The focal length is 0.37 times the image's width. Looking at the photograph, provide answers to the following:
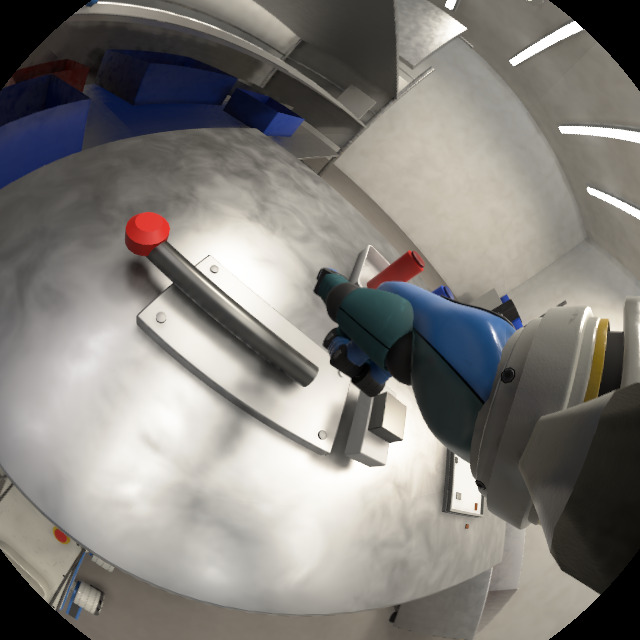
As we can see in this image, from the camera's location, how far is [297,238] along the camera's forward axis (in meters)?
0.31

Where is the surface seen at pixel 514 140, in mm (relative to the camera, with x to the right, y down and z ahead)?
(3644, -3363, 2420)

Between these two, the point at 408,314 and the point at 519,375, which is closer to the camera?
the point at 519,375

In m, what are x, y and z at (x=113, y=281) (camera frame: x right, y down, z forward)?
(-0.157, -0.029, 0.131)

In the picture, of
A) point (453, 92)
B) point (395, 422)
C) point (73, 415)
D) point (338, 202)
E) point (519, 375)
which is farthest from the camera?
point (453, 92)

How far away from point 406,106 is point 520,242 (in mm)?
3603

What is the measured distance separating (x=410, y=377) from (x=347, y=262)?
1.013ft

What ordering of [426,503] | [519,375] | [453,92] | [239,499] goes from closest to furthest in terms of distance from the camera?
[519,375] < [239,499] < [426,503] < [453,92]

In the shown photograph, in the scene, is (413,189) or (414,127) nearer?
(414,127)

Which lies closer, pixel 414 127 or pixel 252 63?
pixel 252 63

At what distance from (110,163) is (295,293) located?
28.8 cm

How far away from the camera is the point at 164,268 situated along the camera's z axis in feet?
0.46

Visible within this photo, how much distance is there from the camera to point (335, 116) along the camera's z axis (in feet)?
7.28

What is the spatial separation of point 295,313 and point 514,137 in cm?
543.8

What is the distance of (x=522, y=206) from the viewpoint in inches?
124.38

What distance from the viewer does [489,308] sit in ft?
12.35

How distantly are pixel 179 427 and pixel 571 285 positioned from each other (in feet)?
19.32

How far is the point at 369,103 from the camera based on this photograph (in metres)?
1.86

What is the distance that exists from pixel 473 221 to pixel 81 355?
5344 mm

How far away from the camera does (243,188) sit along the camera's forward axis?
0.953ft

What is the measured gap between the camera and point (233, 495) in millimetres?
120

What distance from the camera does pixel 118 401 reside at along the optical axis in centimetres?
10.4

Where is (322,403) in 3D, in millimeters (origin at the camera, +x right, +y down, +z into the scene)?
(2, 71, 192)
